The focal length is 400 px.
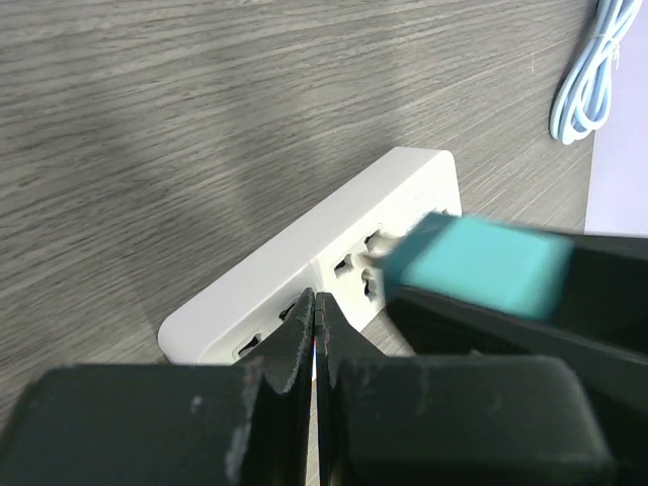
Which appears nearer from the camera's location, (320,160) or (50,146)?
(50,146)

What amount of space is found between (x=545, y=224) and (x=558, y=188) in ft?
0.13

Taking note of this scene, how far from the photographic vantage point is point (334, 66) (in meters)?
0.18

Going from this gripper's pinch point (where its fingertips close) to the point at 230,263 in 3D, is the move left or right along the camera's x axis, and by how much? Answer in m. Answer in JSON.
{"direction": "left", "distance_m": 0.035}

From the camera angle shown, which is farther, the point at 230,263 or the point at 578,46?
the point at 578,46

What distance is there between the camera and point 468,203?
0.926ft

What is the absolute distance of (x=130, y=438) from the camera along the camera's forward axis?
0.099ft

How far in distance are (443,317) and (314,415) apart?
45mm

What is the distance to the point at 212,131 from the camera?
0.14m

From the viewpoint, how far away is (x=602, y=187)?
495 millimetres

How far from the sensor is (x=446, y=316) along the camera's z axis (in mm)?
104

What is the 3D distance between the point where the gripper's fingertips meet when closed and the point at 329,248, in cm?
1.9

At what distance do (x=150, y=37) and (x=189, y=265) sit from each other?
0.255 ft

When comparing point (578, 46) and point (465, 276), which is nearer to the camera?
point (465, 276)

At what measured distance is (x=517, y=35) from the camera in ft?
0.92

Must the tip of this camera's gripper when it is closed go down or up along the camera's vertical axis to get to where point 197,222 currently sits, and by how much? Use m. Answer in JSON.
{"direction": "up", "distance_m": 0.027}

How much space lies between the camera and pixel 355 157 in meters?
0.20

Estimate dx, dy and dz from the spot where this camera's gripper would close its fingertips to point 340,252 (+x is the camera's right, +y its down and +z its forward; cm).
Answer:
(1.0, -1.5, 1.1)

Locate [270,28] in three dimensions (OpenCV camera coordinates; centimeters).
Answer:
(-2.1, -8.3, 15.1)

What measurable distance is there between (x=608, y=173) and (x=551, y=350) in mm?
508

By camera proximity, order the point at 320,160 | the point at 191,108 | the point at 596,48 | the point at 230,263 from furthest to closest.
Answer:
1. the point at 596,48
2. the point at 320,160
3. the point at 230,263
4. the point at 191,108

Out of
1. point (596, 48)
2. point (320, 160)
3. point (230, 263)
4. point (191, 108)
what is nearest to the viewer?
point (191, 108)

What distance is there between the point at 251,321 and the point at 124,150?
2.76 inches

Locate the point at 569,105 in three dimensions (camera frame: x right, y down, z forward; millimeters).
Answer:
(211, -120, 339)

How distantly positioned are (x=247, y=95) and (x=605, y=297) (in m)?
0.14

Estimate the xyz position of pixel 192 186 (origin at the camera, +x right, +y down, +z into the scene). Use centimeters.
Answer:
(-4.8, -2.1, 14.5)

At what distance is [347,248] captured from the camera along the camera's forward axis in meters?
0.16
